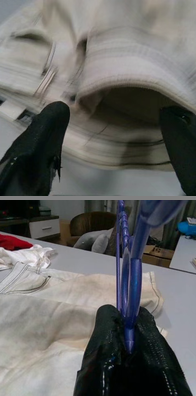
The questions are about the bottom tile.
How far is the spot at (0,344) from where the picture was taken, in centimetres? ~28.6 centimetres
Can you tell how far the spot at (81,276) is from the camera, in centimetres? ~44.0 centimetres
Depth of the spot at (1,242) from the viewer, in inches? ~25.4 inches
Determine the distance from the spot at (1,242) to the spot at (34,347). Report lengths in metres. ~0.524 metres
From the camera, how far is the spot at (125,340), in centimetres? ~6.9 centimetres
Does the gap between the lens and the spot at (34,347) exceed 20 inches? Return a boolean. False
